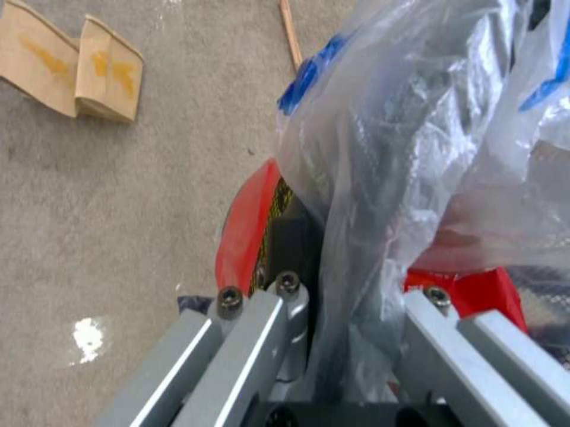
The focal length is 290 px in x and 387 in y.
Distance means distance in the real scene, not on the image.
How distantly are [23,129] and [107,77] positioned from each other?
0.437ft

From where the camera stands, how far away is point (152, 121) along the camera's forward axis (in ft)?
1.505

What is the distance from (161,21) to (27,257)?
1.068ft

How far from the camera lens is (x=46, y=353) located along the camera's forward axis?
1.282ft

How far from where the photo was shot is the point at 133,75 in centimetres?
43.3

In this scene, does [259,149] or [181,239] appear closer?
[181,239]

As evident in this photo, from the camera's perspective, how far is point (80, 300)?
1.338 feet

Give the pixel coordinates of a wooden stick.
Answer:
(291, 33)

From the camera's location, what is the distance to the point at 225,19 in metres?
0.516

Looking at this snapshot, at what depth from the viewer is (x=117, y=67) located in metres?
0.406

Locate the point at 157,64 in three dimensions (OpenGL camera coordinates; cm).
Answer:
(-20.3, 17.8, -46.1)

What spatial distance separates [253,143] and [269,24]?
7.06 inches

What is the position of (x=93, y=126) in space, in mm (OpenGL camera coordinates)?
(-284, 98, -429)

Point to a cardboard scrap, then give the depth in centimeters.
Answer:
(71, 69), 39.1 centimeters

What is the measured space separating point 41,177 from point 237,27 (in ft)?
1.166

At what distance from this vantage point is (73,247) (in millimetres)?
409

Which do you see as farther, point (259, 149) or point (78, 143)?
point (259, 149)

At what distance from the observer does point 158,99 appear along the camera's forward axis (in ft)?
1.519
